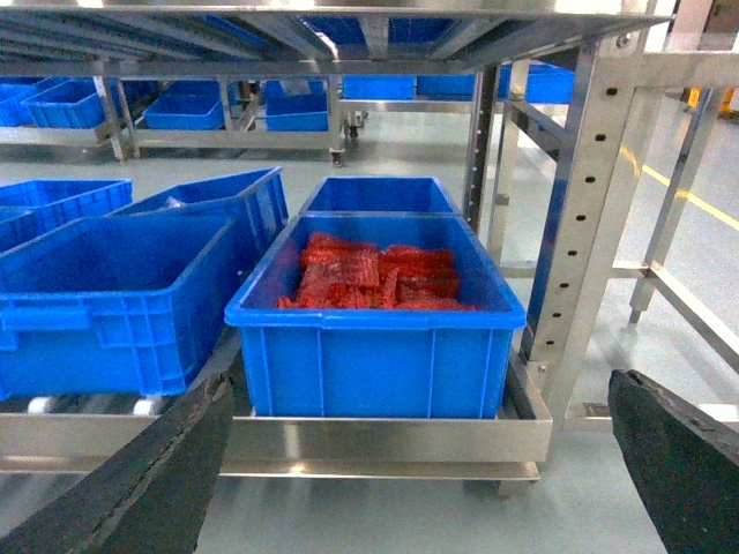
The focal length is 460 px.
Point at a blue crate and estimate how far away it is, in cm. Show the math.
Position in the image: (316, 362)
Endpoints: (225, 313), (524, 317)
Size in pixels = sqrt((524 - 225)^2 + (317 - 313)^2) = 299 px
True size: about 34.9 cm
Distance = focal length * true size / size in pixels = 460 * 34.9 / 299 = 53.7 cm
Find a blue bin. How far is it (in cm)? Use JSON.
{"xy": [422, 195], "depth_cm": 145.1}
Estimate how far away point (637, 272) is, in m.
1.367
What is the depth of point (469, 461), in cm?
62.1
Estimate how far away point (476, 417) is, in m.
0.611
